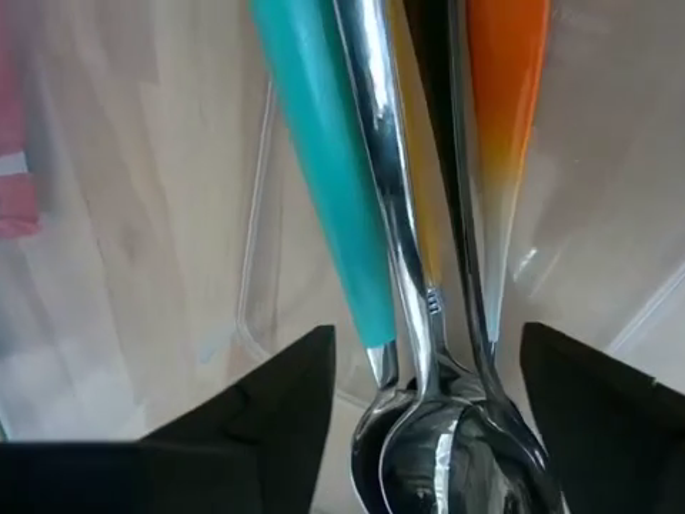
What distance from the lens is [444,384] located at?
10.9 cm

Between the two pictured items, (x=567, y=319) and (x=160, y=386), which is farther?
(x=160, y=386)

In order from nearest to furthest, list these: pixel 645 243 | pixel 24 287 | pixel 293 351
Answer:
pixel 293 351, pixel 645 243, pixel 24 287

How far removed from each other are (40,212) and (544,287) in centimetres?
19.9

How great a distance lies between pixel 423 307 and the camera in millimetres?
100

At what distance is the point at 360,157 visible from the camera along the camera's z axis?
0.293ft

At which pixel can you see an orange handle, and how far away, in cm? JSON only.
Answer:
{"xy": [504, 100], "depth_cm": 9.1}

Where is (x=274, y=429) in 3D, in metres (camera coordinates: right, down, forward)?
(-0.009, 0.024, 0.065)

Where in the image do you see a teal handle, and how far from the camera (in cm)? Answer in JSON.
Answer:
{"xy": [328, 172], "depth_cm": 9.0}

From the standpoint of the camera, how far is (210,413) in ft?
0.220

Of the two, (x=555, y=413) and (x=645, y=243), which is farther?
(x=645, y=243)

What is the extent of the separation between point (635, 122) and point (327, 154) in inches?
2.80

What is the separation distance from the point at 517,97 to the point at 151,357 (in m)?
0.209

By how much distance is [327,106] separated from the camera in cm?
8.5

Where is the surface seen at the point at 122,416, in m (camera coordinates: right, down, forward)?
(-0.130, 0.094, 0.285)

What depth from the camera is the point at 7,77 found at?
0.153 metres

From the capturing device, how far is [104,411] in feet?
0.953

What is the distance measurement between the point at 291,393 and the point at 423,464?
0.056 meters

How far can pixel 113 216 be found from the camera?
18.7 cm
